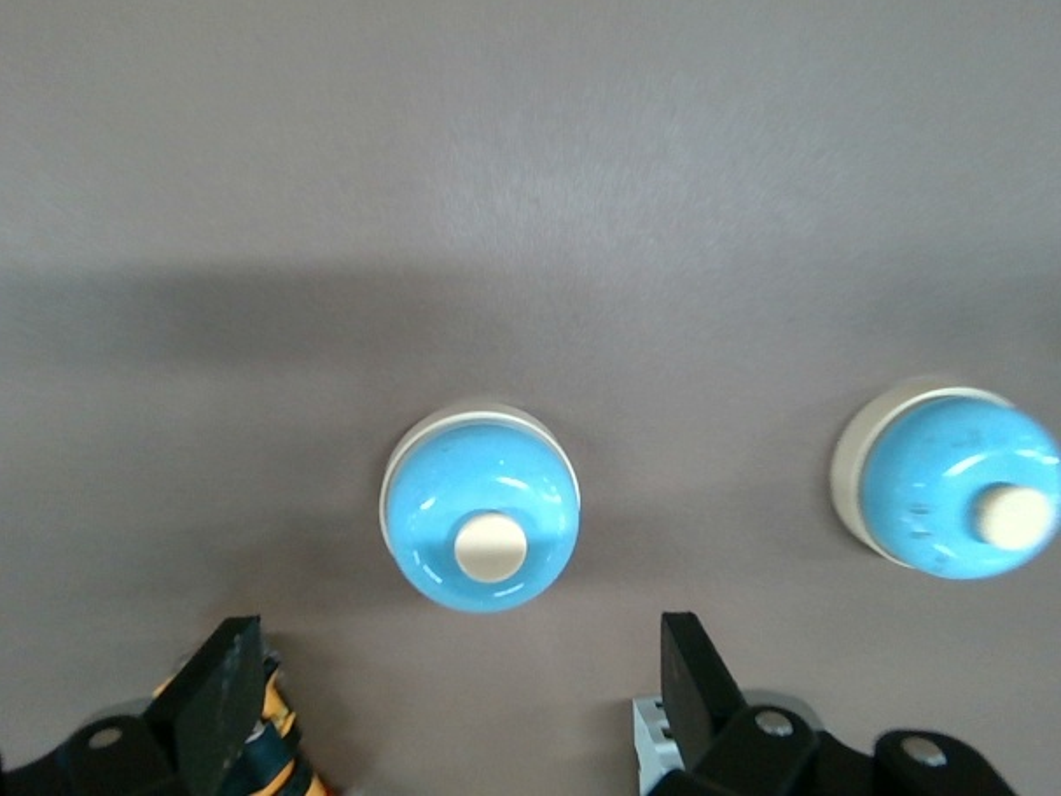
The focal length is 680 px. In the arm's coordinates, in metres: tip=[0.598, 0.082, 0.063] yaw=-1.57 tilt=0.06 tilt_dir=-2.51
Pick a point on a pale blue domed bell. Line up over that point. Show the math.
Pale blue domed bell: pixel (479, 490)
Spot straight below the gripper: (462, 578)
Offset right in the picture ≈ 0.005 m
Offset up in the picture ≈ 0.023 m
Picture right, in the arm's axes = (cos(yaw), sin(yaw)) = (cos(-1.57), sin(-1.57)) = (0.001, -1.000)
Picture up, in the arm's axes = (-sin(yaw), cos(yaw)) = (1.000, 0.001)
Move = offset right · picture right + offset up · picture up = 0.005 · (0.001, -1.000) + 0.023 · (1.000, 0.001) = (0.023, -0.005) m
Goal = tip + move = (0.598, 0.082) + (0.023, -0.005) = (0.621, 0.077) m
Distance to move = √(0.023² + (-0.005)²) = 0.024 m
Lined up before the move (within 0.02 m)? 0.024 ≥ 0.02, so no
